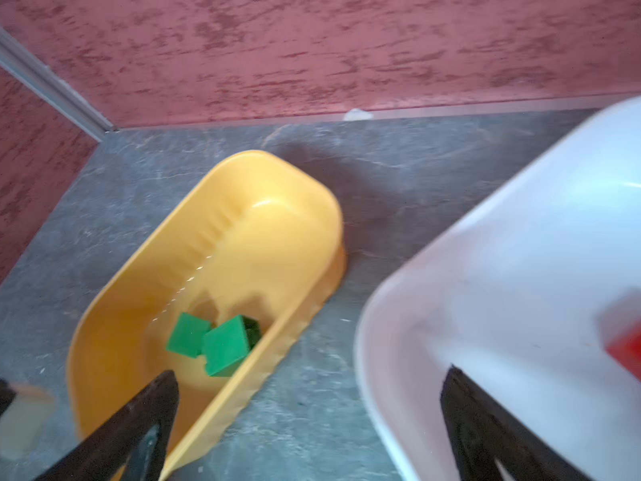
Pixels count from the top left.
Question: right shift needed to reach the white container seen at (549,249)? Reply YES or NO.
Answer: YES

Question: Along the tool's pointing axis, how far past the tip is the white container seen at (549,249)? Give it in cm. Roughly is fine.
Answer: Depth-wise, along the approach, the white container seen at (549,249) lies in front of the fingers by 10 centimeters.

